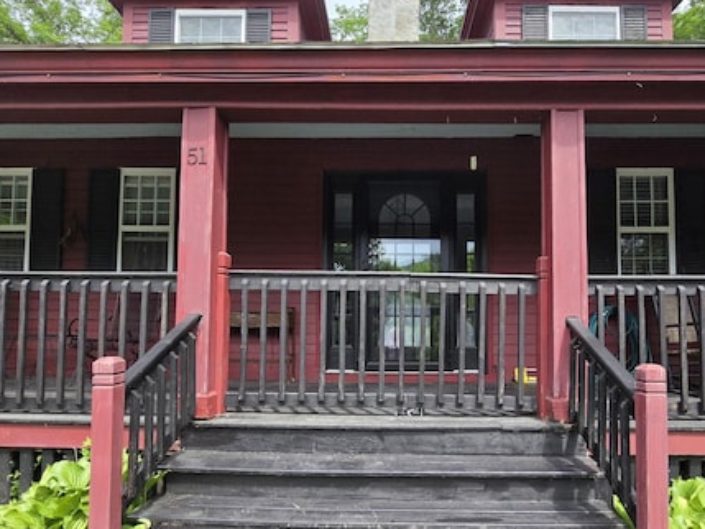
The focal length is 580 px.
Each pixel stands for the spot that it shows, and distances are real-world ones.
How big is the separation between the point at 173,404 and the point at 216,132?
6.43ft

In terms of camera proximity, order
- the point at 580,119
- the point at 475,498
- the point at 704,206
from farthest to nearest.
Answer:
the point at 704,206
the point at 580,119
the point at 475,498

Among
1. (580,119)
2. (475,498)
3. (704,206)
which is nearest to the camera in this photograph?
(475,498)

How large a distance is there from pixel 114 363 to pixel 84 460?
2.58 feet

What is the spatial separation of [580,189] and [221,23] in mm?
5135

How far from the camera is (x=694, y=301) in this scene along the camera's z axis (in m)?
5.16

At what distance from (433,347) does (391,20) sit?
167 inches

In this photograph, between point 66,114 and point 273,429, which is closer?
point 273,429

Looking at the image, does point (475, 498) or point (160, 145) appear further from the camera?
point (160, 145)

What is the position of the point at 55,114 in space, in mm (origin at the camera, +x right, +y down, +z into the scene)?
(-2222, -1116, 4622)

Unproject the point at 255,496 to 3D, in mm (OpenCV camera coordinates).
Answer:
(-544, 1317, 3214)

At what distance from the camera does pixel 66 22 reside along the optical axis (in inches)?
853

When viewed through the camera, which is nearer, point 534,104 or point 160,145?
point 534,104

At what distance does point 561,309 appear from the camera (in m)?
3.81

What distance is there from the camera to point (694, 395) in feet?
15.3

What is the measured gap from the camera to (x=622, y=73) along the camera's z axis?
3935 mm

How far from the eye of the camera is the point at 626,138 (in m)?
6.13

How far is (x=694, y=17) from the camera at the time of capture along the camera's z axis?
1692 centimetres

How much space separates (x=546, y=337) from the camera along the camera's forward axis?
3.83 meters

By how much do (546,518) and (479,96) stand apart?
9.33 ft

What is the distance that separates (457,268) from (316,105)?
2.58 m

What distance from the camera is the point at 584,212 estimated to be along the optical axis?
12.8ft

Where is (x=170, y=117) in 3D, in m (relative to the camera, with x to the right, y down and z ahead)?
(-1.36, -1.09, 4.55)
